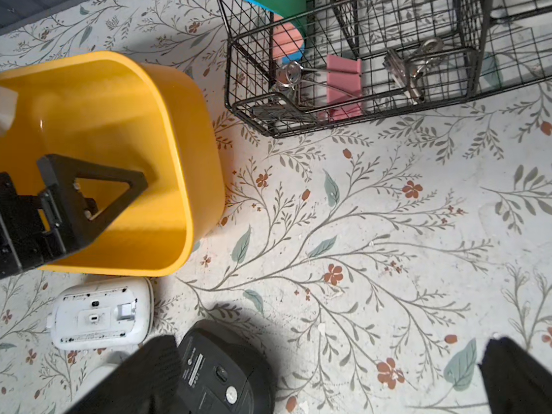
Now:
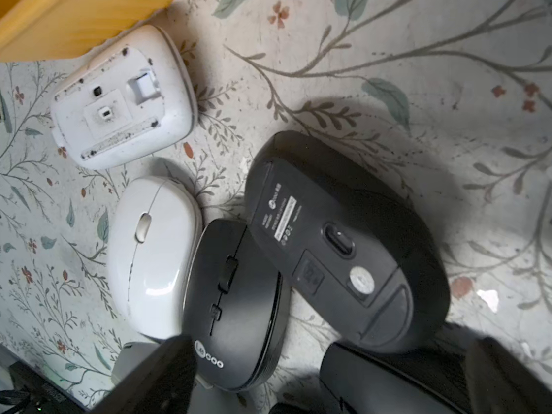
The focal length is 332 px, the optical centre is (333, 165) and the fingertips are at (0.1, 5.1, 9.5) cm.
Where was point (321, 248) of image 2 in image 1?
[213, 382]
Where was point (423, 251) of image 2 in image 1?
[261, 372]
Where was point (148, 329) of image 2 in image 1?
out of view
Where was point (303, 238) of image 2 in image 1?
[204, 378]
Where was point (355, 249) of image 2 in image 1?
[229, 377]
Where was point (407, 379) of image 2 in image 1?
out of view
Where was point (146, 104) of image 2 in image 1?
[122, 321]
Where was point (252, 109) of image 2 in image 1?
[185, 310]
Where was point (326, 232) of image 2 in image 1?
[216, 371]
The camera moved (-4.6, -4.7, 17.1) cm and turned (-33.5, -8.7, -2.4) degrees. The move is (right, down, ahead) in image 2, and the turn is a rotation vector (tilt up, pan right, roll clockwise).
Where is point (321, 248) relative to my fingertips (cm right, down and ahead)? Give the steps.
Same point in image 1: (213, 382)
Lens distortion: small, but non-square pixels can throw off triangulation
Depth ≈ 13.3 cm
Right of the camera ≈ -0.5 cm
Down from the camera ≈ 3.1 cm
From the fingertips = (right, down, depth) − fingertips = (-0.5, 3.1, 13.3) − (0.1, 5.1, 9.5) = (-0.6, -2.0, 3.8) cm
Between the fingers? no
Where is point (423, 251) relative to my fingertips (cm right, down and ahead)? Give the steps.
Same point in image 1: (261, 372)
Lens distortion: small
Without the rotation = (261, 372) rotated by (33.5, 8.7, 2.4) degrees = (317, 153)
Disparity in x = 317 − 423 = -106 px
Pixels from centre = 317 − 333 = -16 px
Depth = (focal length × move right − pixels from centre × move ahead) ÷ disparity = (332 × (-4.6) − (-16) × 17.1) ÷ (-106) = (-1527.2 − (-273.6)) ÷ (-106) = -1253.6 ÷ (-106) = 11.8 cm
Right of the camera ≈ 3.2 cm
Down from the camera ≈ 2.9 cm
From the fingertips = (right, down, depth) − fingertips = (3.2, 2.9, 11.8) − (0.1, 5.1, 9.5) = (3.1, -2.2, 2.3) cm
Between the fingers? no
